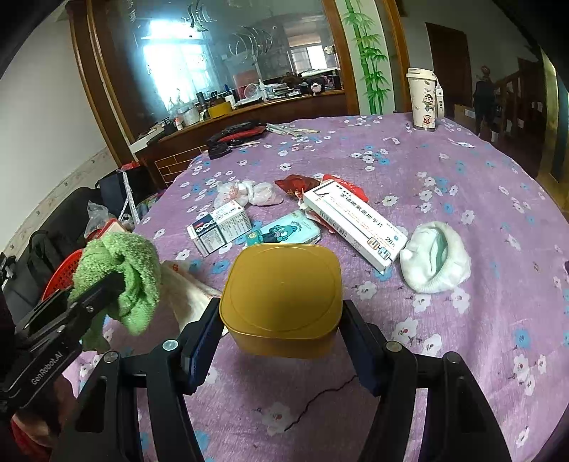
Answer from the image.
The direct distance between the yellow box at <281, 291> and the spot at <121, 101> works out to 149.4 centimetres.
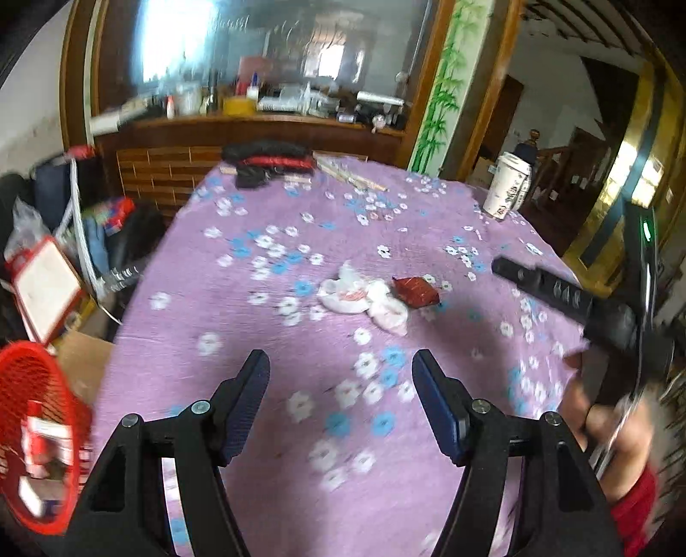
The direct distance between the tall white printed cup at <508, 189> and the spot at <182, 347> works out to 73.5 centimetres.
